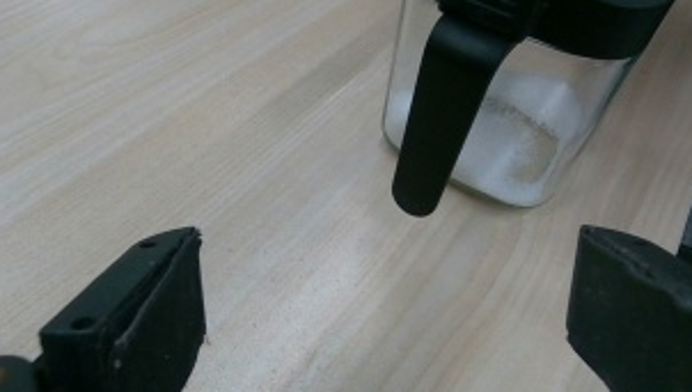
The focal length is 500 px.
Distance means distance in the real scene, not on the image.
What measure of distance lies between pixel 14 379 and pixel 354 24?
237 millimetres

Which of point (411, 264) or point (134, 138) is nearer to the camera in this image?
point (411, 264)

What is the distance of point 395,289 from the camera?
161 mm

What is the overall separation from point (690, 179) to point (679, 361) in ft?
0.568

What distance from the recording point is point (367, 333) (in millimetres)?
151

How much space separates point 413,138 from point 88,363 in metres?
0.102

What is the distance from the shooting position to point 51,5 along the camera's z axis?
0.252m

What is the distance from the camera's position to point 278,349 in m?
0.144

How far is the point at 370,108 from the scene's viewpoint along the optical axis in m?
0.220

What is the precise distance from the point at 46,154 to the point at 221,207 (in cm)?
7.0

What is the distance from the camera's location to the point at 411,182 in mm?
150

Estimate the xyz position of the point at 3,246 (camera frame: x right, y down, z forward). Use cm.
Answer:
(-11.0, 1.6, 15.9)

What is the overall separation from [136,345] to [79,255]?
4.21 inches

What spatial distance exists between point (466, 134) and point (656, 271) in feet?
0.218

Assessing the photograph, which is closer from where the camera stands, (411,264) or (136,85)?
(411,264)

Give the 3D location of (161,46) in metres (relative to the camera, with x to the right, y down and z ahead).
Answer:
(-0.086, -0.070, 0.236)

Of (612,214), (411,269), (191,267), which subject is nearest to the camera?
(191,267)

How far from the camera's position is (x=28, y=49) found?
227mm

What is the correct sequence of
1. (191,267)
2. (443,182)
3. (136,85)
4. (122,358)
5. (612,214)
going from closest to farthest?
(122,358) → (191,267) → (443,182) → (612,214) → (136,85)

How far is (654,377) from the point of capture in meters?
0.073

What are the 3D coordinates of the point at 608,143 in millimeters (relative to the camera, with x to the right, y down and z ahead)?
(115, -23, 218)

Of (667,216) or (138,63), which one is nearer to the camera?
(667,216)

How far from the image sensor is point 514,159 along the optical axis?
6.62 inches
